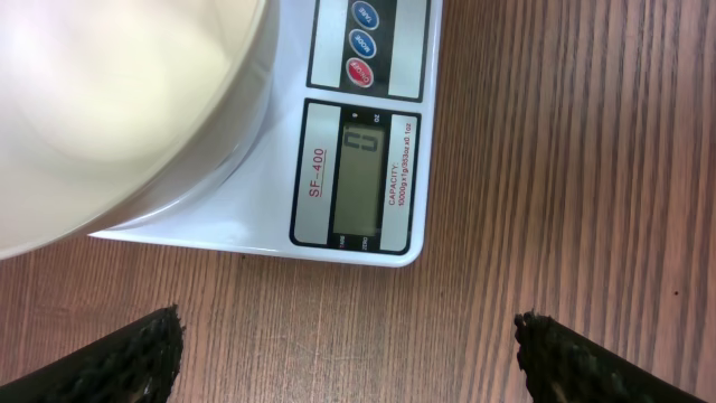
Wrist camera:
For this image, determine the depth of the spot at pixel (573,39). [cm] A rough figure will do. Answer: ~19 centimeters
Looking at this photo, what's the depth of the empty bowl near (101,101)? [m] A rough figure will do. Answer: ~0.16 meters
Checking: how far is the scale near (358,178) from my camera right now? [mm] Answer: ~167 millimeters
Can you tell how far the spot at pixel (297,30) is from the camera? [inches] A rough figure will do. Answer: ~7 inches
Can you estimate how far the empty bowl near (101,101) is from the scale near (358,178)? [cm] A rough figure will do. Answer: ~12 centimeters
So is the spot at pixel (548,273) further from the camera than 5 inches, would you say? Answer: Yes
